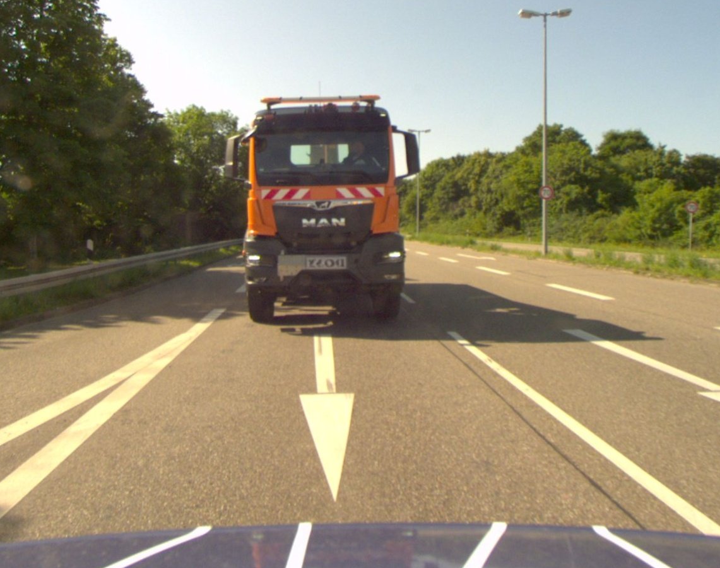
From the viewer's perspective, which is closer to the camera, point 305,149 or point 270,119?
point 270,119

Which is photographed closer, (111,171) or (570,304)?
(570,304)

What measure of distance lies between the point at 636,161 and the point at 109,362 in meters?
63.4

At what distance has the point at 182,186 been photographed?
1099 inches

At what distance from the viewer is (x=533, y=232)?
62.8 meters

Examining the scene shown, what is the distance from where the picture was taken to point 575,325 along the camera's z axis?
951 centimetres

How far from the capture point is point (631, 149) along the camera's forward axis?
6265 cm

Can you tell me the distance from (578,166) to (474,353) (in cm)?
4985

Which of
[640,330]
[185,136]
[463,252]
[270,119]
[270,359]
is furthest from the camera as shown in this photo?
[185,136]

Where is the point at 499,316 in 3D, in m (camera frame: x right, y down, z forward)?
(2.38, 0.54, 10.47)

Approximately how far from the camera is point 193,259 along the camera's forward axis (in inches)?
995

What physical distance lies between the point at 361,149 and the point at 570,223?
45.0 metres

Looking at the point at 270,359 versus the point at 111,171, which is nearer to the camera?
the point at 270,359

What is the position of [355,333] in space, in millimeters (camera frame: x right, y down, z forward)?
(-125, 738, 9084)

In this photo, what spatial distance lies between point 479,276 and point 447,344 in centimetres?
1007

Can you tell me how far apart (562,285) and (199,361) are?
10.7 metres

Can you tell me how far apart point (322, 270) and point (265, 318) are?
1.32 metres

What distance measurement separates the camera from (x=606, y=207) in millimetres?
52410

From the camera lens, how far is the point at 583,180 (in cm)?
5384

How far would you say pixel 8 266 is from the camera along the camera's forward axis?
2106 centimetres

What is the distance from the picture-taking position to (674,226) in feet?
134

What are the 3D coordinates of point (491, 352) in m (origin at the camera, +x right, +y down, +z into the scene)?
(1.63, 0.85, 7.69)

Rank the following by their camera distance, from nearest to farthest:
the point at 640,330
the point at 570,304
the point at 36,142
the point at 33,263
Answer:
the point at 640,330
the point at 570,304
the point at 36,142
the point at 33,263
